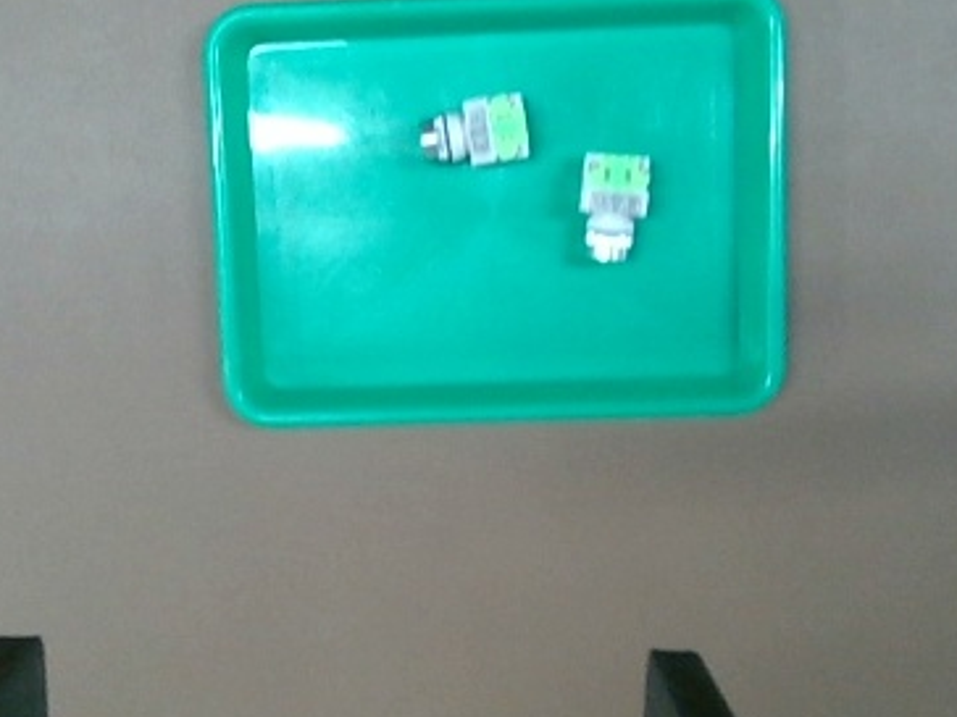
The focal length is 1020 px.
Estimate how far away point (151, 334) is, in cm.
64.3
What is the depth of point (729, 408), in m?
0.610
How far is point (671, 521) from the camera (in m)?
0.643
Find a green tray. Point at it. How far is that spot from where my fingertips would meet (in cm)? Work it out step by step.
Where the fingertips would meet: at (346, 708), depth: about 16.4 cm
Green tray: at (350, 313), depth: about 63.6 cm
Forward = object depth - fingertip depth = 63.6 - 16.4 = 47.2 cm
Right of the fingertips: about -2.7 cm
Down from the fingertips: about -6.8 cm
Distance = sqrt(forward^2 + right^2 + down^2) = sqrt(47.2^2 + (-2.7)^2 + (-6.8)^2) = 47.8 cm
